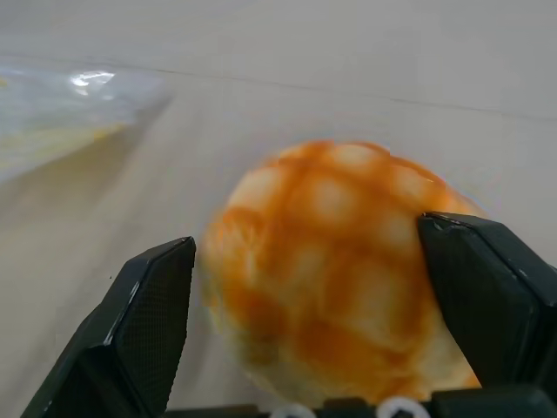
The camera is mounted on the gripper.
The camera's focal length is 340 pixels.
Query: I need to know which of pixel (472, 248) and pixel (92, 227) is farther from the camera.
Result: pixel (92, 227)
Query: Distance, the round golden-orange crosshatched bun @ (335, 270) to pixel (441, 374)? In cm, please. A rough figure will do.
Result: 4 cm
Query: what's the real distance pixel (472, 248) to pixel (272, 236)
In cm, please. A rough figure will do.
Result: 4 cm
